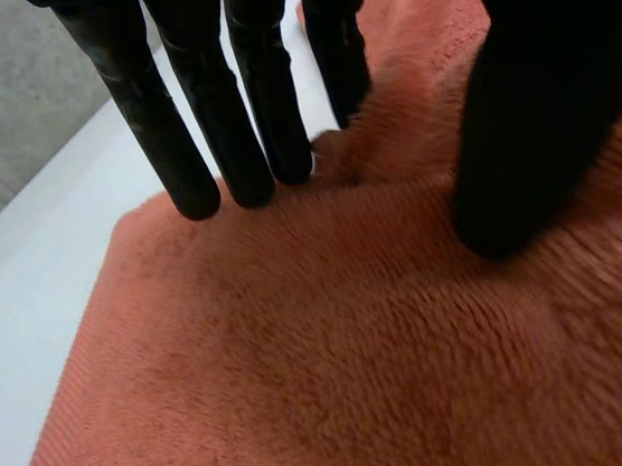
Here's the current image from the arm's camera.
Checking the spot at <113, 122> against the spot at <298, 77>, the farther from the camera turns out to be the spot at <113, 122>.
The segment joining the spot at <29, 270> and the spot at <63, 298> has a length of 8 cm.
Compared with the spot at <18, 350>, the spot at <10, 226> is farther from the lens by 18 cm.
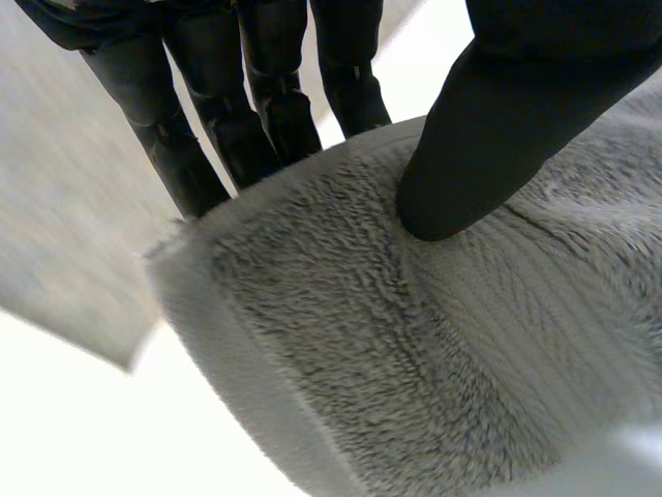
The segment joining the spot at <21, 268> and the spot at <36, 400> has a length of 17 cm.
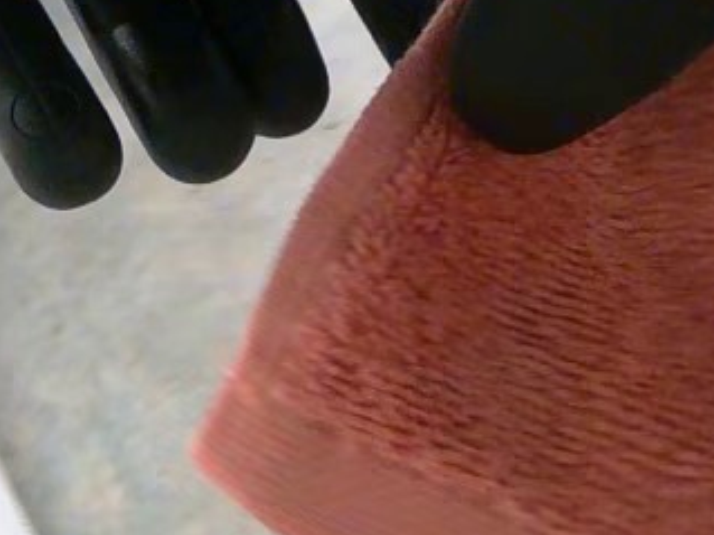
The segment joining the spot at <309, 144> and the spot at <74, 531> has a length of 36 cm.
